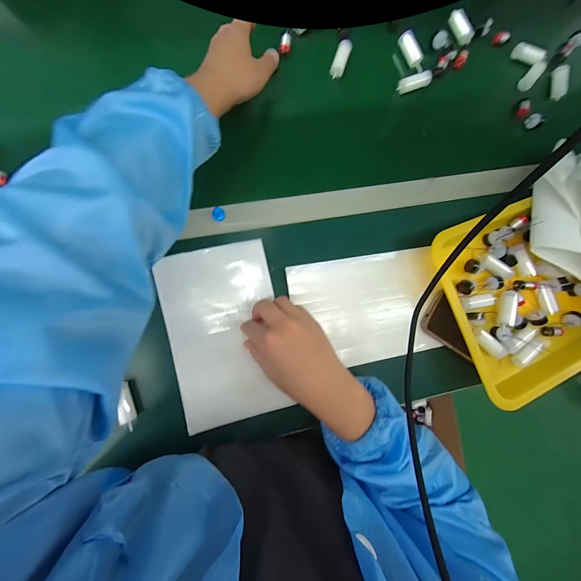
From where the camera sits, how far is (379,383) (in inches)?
12.47

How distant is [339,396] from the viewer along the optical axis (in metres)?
0.276

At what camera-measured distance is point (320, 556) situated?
19.0 cm

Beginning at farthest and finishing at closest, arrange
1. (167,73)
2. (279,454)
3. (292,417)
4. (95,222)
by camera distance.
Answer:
1. (292,417)
2. (279,454)
3. (167,73)
4. (95,222)

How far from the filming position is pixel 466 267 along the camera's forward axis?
394 mm

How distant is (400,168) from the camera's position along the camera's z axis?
1.558ft

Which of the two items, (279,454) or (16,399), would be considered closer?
(16,399)

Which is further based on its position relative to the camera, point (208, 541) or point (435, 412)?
point (435, 412)

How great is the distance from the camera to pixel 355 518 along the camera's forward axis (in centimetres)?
23.0

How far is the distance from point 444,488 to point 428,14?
727mm

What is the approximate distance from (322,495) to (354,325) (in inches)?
8.14

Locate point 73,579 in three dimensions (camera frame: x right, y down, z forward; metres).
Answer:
(-0.104, 0.138, 0.127)

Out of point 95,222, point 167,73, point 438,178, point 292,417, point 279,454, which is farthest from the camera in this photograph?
point 438,178

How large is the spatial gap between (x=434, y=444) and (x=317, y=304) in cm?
22.6

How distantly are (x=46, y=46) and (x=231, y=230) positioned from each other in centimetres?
65.0

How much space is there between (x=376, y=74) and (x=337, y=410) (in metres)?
0.521

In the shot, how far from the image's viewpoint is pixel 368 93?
436 mm

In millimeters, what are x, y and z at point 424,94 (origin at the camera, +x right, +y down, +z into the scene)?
(230, -337, 455)

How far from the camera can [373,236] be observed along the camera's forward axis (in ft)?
1.353

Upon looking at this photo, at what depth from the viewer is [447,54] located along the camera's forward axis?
0.455m

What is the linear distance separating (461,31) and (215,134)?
0.507 meters

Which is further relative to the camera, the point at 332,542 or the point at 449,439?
the point at 449,439

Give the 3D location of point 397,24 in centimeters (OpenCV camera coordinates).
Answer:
(18.3, -45.6, 45.5)
